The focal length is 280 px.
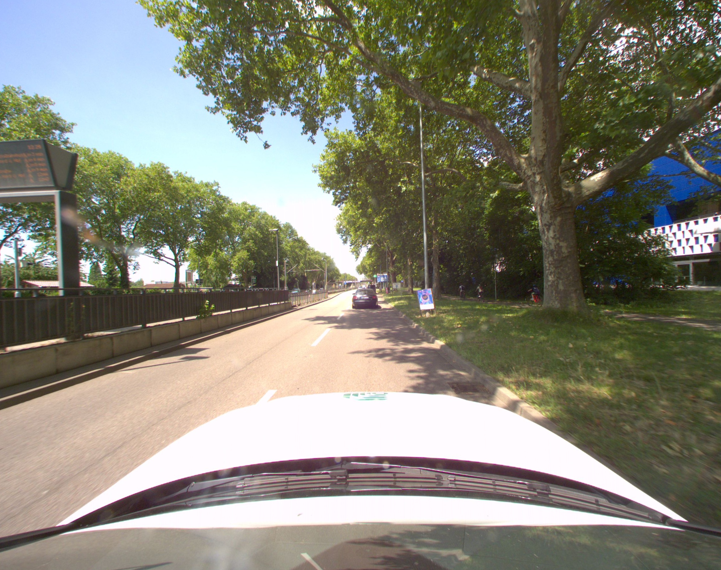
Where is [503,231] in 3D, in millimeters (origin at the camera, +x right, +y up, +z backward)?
(13080, 4788, -25547)

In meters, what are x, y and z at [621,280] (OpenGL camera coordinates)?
(20.41, 0.32, -21.77)

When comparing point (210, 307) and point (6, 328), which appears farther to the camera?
point (210, 307)

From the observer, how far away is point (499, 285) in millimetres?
33476

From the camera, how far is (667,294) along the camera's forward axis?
20188 millimetres

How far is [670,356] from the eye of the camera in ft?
14.0

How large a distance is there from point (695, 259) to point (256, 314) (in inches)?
1553

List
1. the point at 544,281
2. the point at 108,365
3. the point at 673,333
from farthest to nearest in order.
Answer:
the point at 544,281 > the point at 673,333 > the point at 108,365

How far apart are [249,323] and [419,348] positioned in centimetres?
729

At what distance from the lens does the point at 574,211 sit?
7.97m

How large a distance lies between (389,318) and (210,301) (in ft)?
24.3

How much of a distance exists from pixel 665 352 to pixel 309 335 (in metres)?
7.64

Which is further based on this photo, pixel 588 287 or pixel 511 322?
pixel 588 287

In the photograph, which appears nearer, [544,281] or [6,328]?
[6,328]

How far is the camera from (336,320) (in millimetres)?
12291

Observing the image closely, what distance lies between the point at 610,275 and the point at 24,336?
32.2 m

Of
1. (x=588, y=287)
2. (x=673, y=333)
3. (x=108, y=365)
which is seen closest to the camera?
(x=108, y=365)

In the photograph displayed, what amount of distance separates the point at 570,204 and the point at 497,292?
1114 inches

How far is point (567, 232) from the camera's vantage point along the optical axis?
7802mm

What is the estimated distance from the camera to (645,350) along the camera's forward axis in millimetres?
4659

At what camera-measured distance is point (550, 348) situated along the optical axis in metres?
5.19

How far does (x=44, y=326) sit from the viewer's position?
461 cm

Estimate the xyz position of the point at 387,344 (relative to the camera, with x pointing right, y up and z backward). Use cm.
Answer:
(70, -153, -725)
